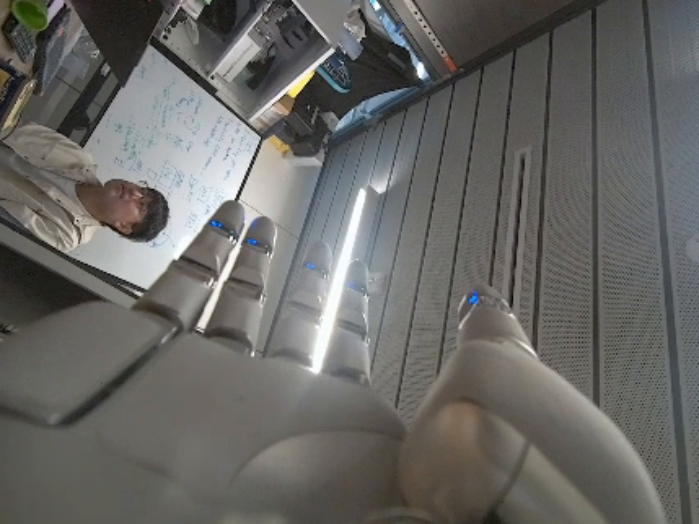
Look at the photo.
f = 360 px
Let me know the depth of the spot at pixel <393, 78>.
234.4 centimetres
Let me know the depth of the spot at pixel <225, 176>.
223.0 centimetres
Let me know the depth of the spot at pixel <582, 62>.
175.5 centimetres
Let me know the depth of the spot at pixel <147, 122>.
198.2 centimetres
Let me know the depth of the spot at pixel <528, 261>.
149.9 centimetres
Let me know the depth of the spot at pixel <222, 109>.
227.4 centimetres
